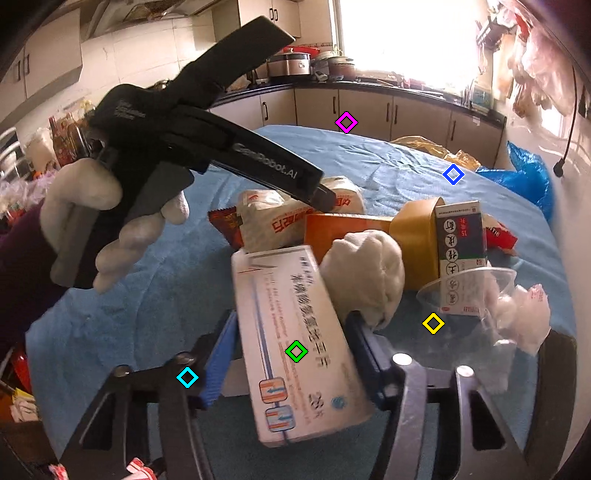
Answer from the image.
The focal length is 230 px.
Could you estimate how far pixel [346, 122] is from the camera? approx. 130.9 centimetres
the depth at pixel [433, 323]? approx. 14.2 centimetres
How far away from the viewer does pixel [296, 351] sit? approx. 9.6 centimetres
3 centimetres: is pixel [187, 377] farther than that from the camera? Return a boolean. true
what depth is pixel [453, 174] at approx. 31.0 centimetres
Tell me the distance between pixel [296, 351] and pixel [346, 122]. approx. 157.6 centimetres
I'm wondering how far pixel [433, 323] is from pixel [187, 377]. approx. 16.5 centimetres
